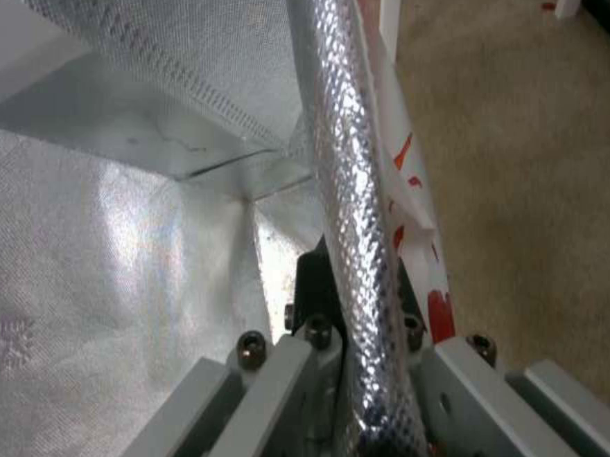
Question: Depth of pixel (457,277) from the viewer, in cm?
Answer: approx. 63.1cm

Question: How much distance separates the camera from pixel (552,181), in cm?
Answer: approx. 69.5cm

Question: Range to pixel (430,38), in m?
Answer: approx. 0.966m

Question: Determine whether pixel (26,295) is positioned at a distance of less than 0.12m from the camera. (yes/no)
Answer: no

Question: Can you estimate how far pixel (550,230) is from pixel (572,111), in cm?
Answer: approx. 27.9cm

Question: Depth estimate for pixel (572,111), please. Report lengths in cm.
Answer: approx. 76.3cm

